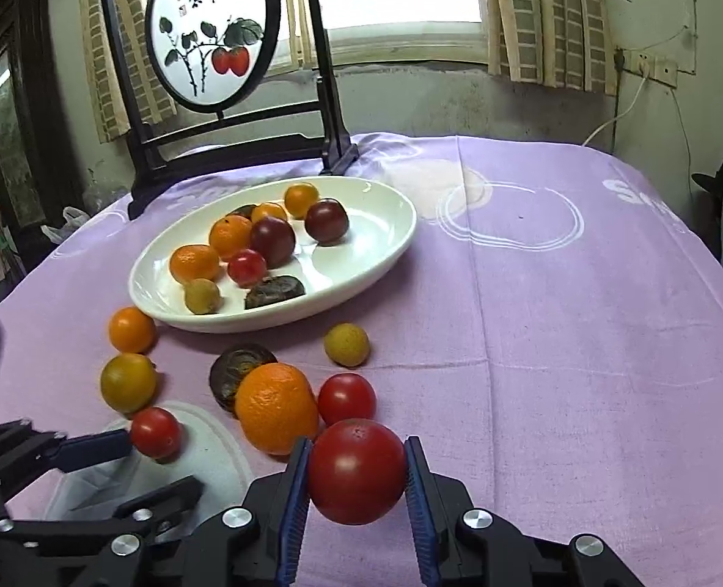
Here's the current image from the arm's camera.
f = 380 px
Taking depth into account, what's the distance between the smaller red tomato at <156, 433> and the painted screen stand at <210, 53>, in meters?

Looks like 0.504 m.

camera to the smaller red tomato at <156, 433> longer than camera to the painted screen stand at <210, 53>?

No

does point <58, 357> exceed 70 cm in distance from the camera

No

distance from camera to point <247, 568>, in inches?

About 2.2 in from the camera.

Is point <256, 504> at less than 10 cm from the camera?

Yes

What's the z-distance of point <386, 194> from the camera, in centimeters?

The camera is 35.8 cm from point <386, 194>.

